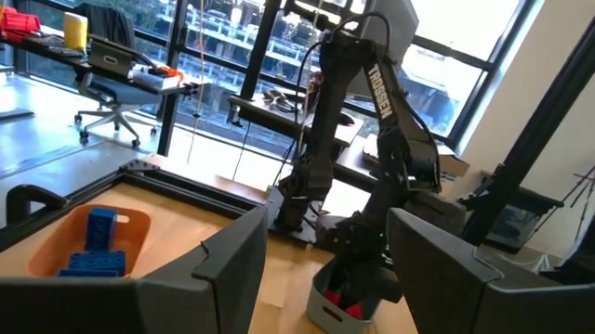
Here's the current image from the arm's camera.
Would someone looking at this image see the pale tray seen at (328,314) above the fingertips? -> No.
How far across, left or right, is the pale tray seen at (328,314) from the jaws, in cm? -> Right by 3.0 cm.
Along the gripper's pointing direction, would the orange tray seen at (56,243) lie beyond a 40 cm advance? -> No.
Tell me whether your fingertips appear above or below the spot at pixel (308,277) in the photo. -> Above.
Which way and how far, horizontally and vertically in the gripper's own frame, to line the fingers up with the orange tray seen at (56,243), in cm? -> Left by 32.8 cm, down by 16.7 cm.
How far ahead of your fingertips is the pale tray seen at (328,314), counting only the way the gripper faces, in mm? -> ~238 mm.
